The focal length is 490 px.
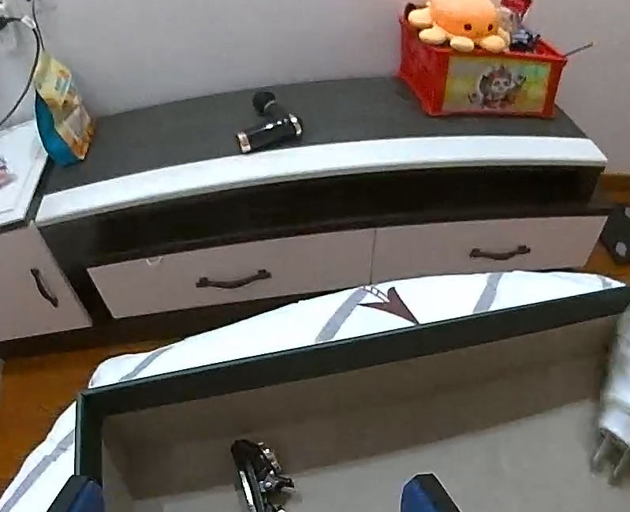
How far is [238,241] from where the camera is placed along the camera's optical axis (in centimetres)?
92.1

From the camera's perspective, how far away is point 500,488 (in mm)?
177

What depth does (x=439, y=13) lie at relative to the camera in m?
0.869

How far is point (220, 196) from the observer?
2.750 ft

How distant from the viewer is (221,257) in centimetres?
94.9

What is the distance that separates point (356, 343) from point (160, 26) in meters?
0.999

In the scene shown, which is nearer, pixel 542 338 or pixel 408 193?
pixel 542 338

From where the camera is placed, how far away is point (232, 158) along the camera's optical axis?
0.880 meters

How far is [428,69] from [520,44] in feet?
0.820

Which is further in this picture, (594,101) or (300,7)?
(594,101)

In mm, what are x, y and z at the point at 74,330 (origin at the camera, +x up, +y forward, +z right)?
(-158, 1022, -556)

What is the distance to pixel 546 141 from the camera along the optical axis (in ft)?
3.099

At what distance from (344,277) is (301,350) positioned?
2.886 feet

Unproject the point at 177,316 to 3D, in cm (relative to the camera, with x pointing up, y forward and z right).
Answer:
(-13.3, 106.3, -31.1)

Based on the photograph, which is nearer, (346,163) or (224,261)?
(346,163)

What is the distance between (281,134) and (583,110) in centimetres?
97.5

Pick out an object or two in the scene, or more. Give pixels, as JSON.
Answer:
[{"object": "shallow tray", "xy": [91, 465]}]

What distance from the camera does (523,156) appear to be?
0.902 metres
